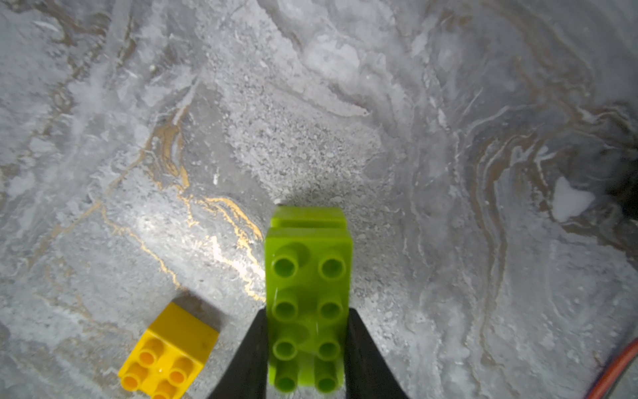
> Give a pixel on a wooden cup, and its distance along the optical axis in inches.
I'd need a view that shows the wooden cup, and this one doesn't.
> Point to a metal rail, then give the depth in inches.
I don't see the metal rail anywhere in the frame.
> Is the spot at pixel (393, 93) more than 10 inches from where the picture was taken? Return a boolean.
false
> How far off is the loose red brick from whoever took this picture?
I can't tell, because I don't see any loose red brick.
